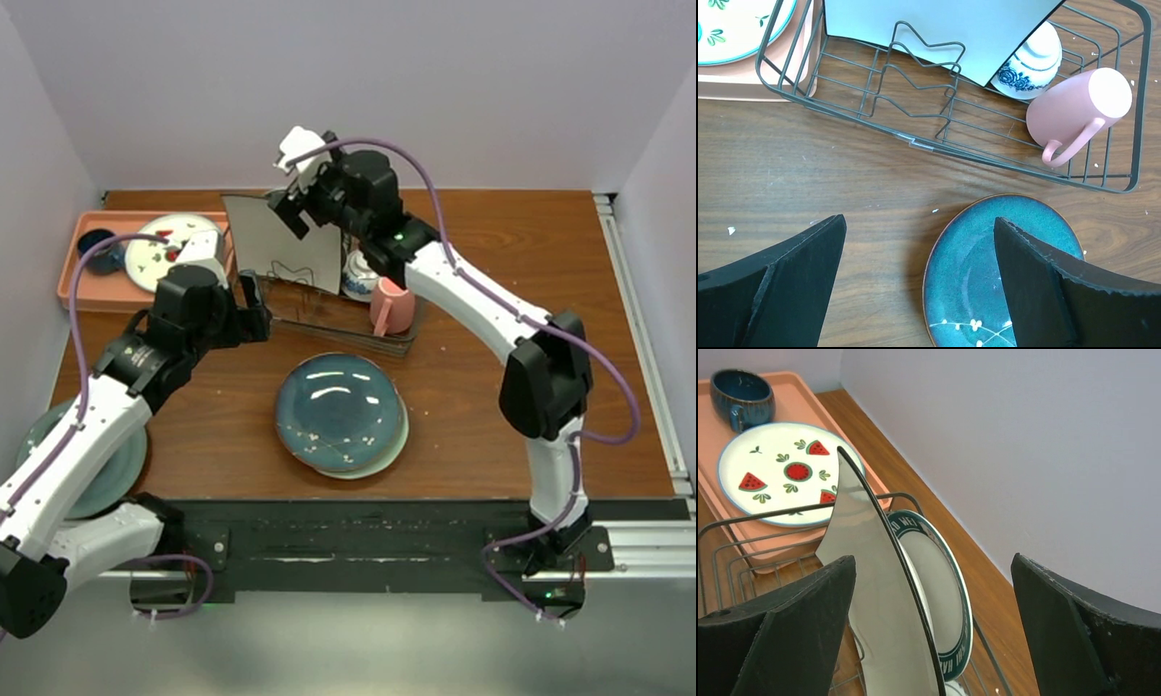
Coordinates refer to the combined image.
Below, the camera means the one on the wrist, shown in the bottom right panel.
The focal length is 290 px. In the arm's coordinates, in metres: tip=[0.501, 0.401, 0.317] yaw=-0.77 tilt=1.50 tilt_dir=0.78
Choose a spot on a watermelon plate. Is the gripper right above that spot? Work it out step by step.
Watermelon plate: pixel (777, 472)
Where the gripper would land: (852, 659)
Offset right in the picture ≈ -0.160 m
Offset up in the picture ≈ 0.244 m
Picture right, in the arm's axes = (cos(yaw), sin(yaw)) = (cos(-0.77), sin(-0.77)) = (0.718, -0.696)
Picture up, in the arm's axes = (-sin(yaw), cos(yaw)) = (0.696, 0.718)
Move = offset right · picture right + offset up · picture up = -0.160 · (0.718, -0.696) + 0.244 · (0.696, 0.718) = (0.055, 0.287) m
Target = tip + move = (0.501, 0.401) + (0.055, 0.287) = (0.556, 0.688) m
Length of the move = √(0.055² + 0.287²) = 0.292 m
Lined up (within 0.02 m)? 0.292 ≥ 0.02, so no
